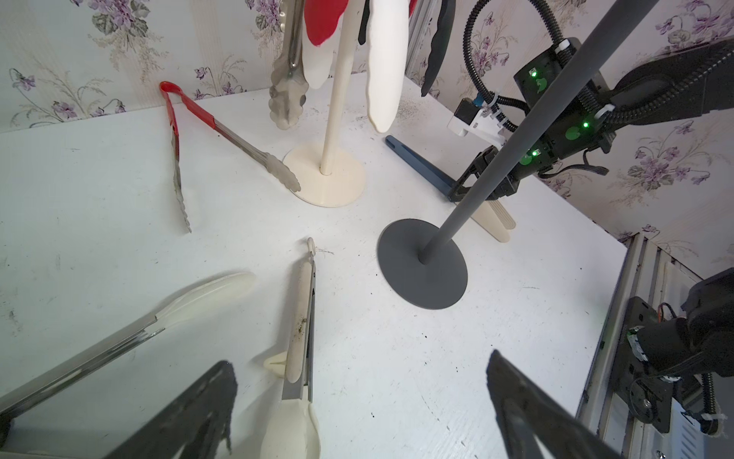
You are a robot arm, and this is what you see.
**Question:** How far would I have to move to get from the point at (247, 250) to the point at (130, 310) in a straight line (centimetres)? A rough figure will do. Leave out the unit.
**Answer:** 12

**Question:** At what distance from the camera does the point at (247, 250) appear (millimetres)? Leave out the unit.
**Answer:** 321

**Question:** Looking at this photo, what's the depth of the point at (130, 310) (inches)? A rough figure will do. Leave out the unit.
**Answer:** 10

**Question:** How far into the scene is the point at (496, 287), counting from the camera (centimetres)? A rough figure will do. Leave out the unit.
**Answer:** 39

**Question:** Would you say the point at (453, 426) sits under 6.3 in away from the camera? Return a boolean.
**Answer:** False

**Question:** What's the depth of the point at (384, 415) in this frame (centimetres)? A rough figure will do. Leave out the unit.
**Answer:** 26

